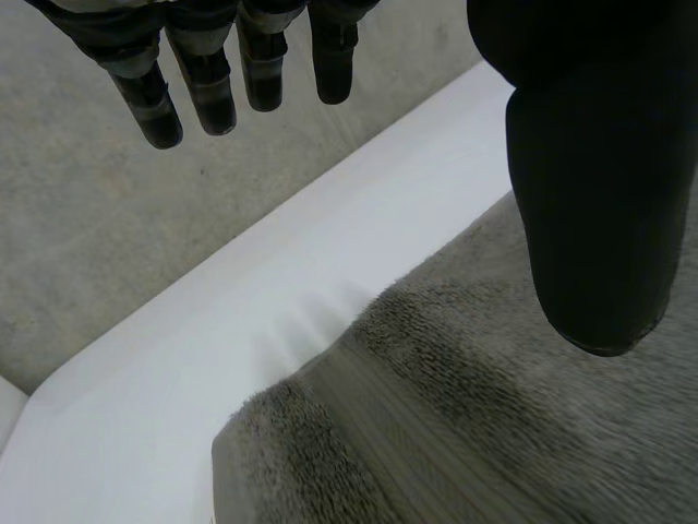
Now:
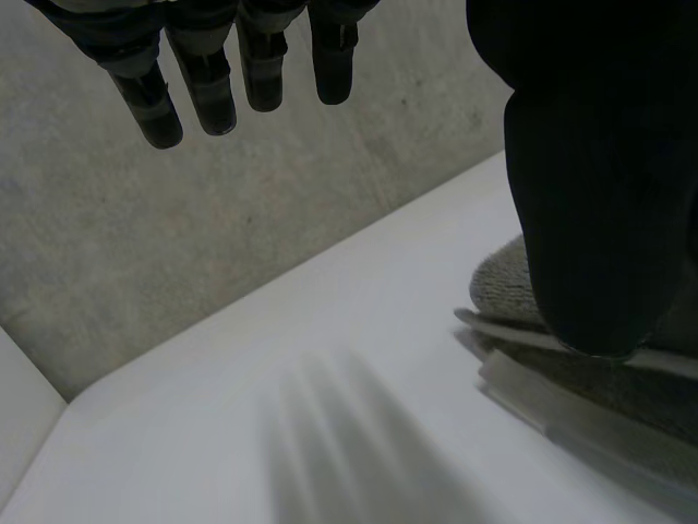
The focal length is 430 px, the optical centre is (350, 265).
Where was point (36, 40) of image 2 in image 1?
out of view
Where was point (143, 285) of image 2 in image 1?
[92, 257]
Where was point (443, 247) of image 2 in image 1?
[424, 177]
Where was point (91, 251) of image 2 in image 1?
[21, 225]
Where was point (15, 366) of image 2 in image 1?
out of view
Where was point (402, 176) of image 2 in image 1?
[367, 105]
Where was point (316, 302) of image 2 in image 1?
[290, 254]
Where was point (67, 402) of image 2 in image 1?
[27, 394]
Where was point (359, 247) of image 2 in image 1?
[329, 188]
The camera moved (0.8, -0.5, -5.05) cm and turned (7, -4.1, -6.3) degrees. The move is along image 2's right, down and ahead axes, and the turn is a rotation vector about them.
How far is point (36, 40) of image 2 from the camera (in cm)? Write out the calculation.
In image 1: out of view, so can't triangulate
Depth ≈ 52.1 cm
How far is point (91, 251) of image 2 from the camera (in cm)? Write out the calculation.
In image 1: (21, 225)
Lens distortion: small
With the camera's turn undone = (21, 225) rotated by (-7, 4.1, 6.3) degrees = (73, 246)
Disparity in x = 73 - 91 = -18 px
Pixels from centre = 73 - 350 = -277 px
Depth = (focal length * move right - pixels from centre * move ahead) / disparity = (430 * 0.8 - (-277) * (-5.05)) / (-18) = (344 - 1398.85) / (-18) = -1054.85 / (-18) = 58.6 cm
